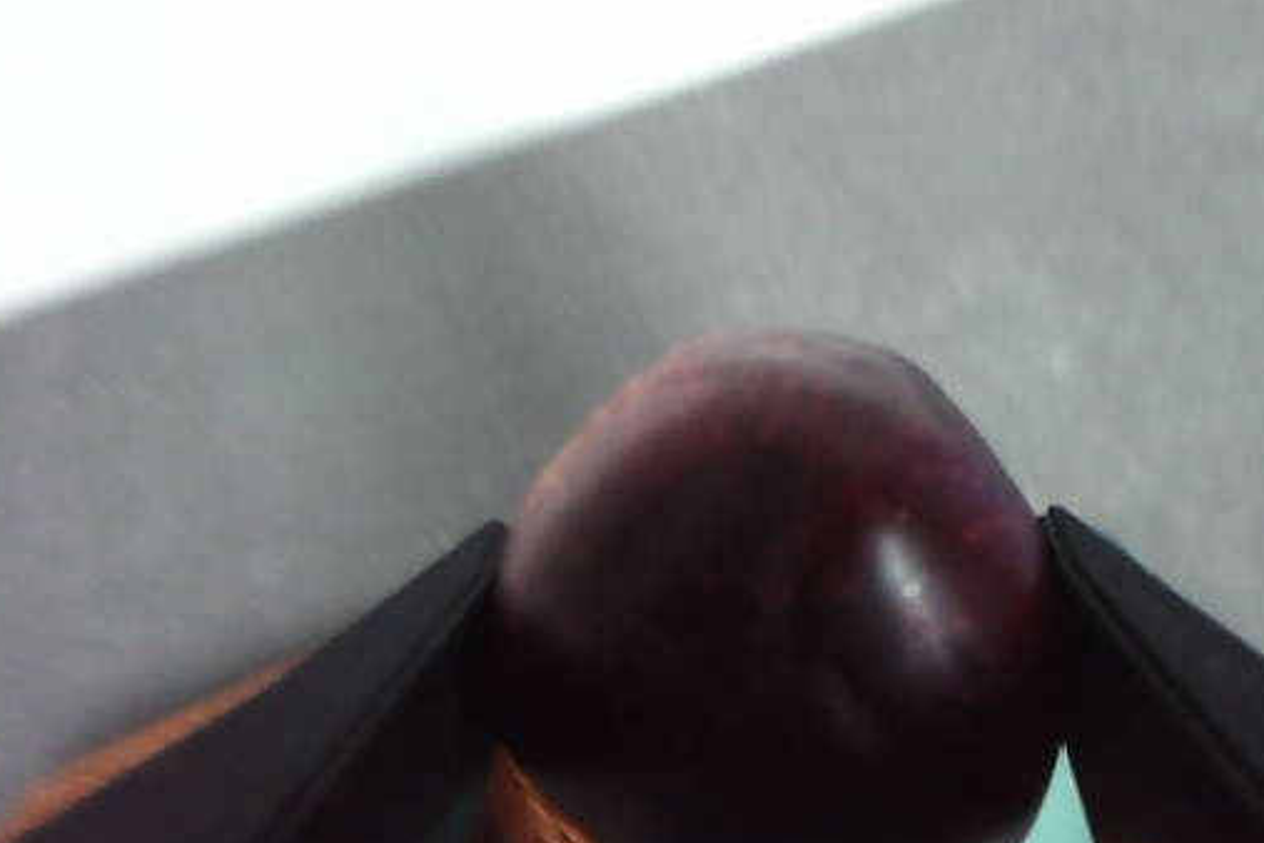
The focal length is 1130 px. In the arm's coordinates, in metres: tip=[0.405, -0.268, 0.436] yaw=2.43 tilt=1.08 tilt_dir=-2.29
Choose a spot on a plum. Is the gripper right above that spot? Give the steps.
Plum: pixel (776, 612)
Spot straight below the gripper: (790, 548)
Error right in the image ≈ -0.002 m
Error up in the image ≈ -0.023 m
Image right, in the arm's axes = (cos(yaw), sin(yaw)) = (cos(2.43), sin(2.43)) = (-0.757, 0.653)
Image up, in the arm's axes = (-sin(yaw), cos(yaw)) = (-0.653, -0.757)
Move = error right * image right + error up * image up = -0.002 * (-0.757, 0.653) + (-0.023) * (-0.653, -0.757) = (0.017, 0.016) m
Target = tip + move = (0.405, -0.268) + (0.017, 0.016) = (0.422, -0.252) m
Length of the move = sqrt(0.017^2 + 0.016^2) = 0.023 m
Lined up (within 0.02 m)? 0.023 >= 0.02, so no
